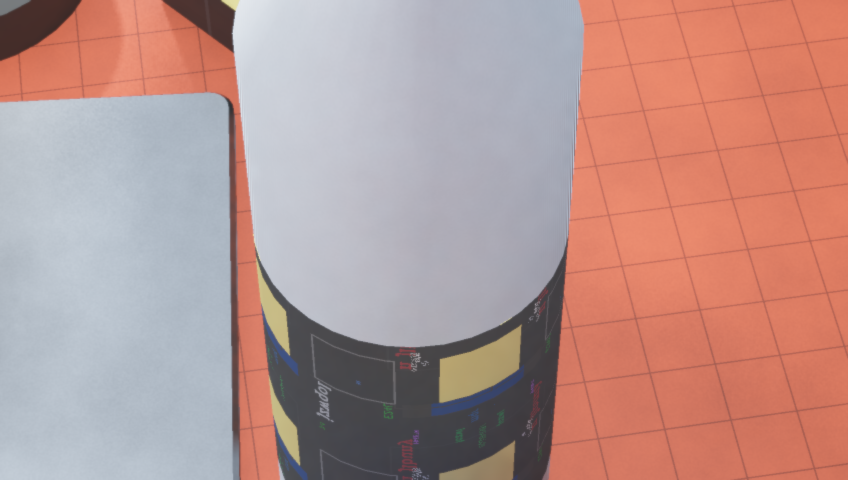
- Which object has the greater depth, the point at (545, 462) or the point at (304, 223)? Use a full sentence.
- Between the point at (545, 462) and the point at (304, 223), the greater distance from the camera belongs to the point at (545, 462).
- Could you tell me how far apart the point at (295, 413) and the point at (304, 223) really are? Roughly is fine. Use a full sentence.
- Going straight from the point at (295, 413) to the point at (304, 223) covers 10 cm.
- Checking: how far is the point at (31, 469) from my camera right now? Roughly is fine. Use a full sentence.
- The photo places the point at (31, 469) at a depth of 75 cm.
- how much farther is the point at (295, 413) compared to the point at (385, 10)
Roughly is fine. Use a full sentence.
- Depth-wise, the point at (295, 413) exceeds the point at (385, 10) by 14 cm.
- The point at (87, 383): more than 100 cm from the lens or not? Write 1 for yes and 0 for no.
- 0
